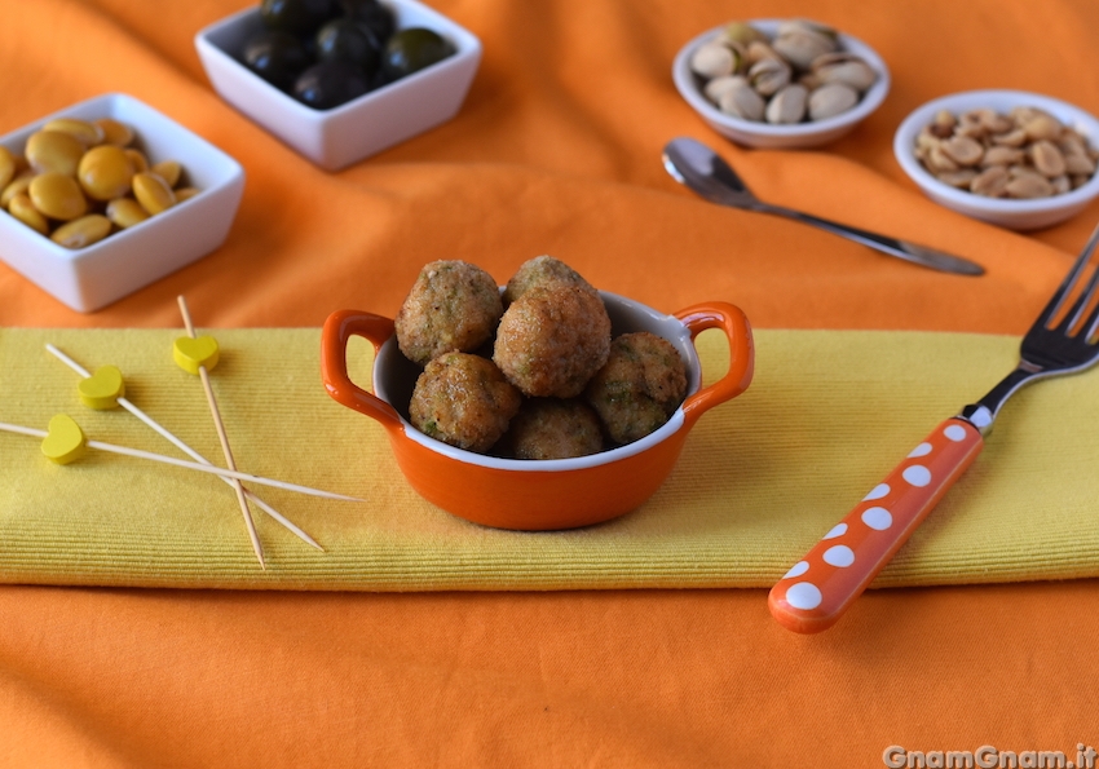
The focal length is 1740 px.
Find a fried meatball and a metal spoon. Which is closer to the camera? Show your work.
Fried meatball: at (552, 340), depth ≈ 46.1 cm
Metal spoon: at (738, 194), depth ≈ 65.2 cm
Compare the depths: 46.1 < 65.2
Answer: fried meatball
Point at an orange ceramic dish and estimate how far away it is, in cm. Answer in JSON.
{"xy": [538, 478], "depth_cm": 46.2}
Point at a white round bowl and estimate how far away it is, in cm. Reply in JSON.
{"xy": [769, 131], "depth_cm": 66.4}
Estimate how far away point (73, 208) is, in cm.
58.3
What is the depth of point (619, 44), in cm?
71.9
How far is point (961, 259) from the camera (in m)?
0.62
